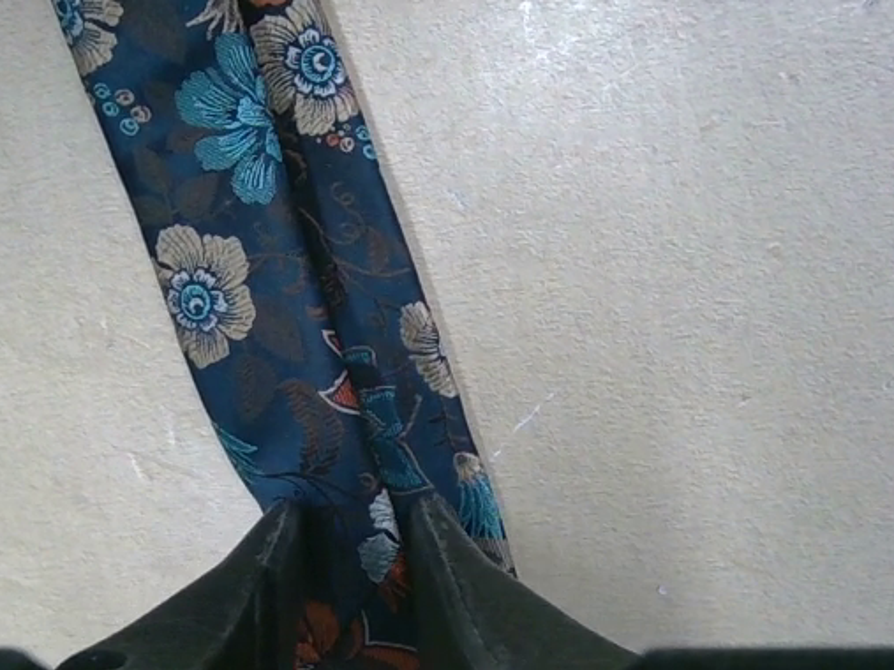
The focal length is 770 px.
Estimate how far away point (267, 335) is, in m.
0.140
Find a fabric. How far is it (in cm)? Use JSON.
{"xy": [216, 80], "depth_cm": 13.4}
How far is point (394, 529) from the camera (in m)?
0.144
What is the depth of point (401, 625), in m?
0.146
